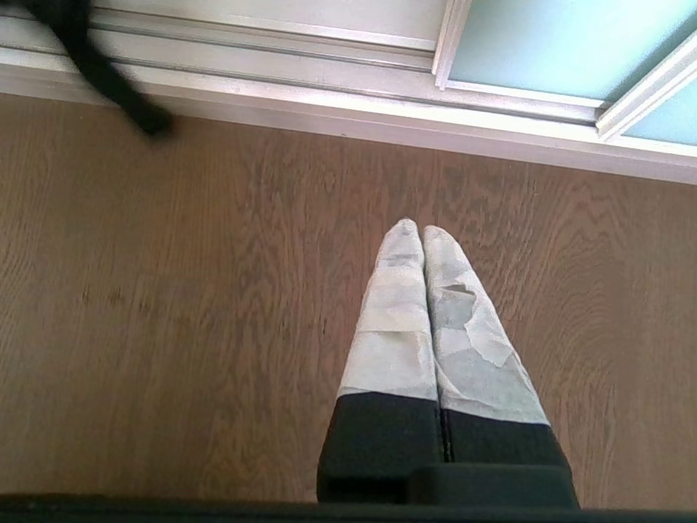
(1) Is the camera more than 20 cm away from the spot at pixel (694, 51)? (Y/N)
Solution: Y
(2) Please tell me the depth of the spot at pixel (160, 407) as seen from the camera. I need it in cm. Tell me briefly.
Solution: Somewhere near 60 cm.
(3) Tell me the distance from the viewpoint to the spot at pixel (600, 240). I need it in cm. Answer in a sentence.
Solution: That's 61 cm.
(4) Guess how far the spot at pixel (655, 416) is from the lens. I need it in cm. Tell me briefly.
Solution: Approximately 59 cm.
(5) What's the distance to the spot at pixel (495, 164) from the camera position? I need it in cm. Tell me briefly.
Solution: Roughly 62 cm.
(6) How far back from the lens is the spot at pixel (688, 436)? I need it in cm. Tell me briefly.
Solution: 59 cm.
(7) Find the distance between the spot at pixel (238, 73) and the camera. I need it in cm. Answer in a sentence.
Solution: It's 58 cm away.
